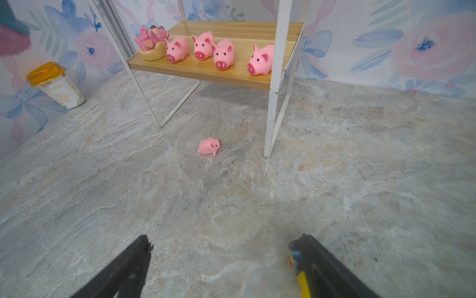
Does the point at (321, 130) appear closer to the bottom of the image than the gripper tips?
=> No.
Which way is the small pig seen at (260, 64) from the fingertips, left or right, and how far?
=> Roughly 41 mm right for the small pig seen at (260, 64).
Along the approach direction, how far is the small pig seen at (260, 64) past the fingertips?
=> About 179 mm, forward only.
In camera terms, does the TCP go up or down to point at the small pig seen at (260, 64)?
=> Move up in the image.
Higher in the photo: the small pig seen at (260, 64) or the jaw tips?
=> The small pig seen at (260, 64) is higher in the photo.
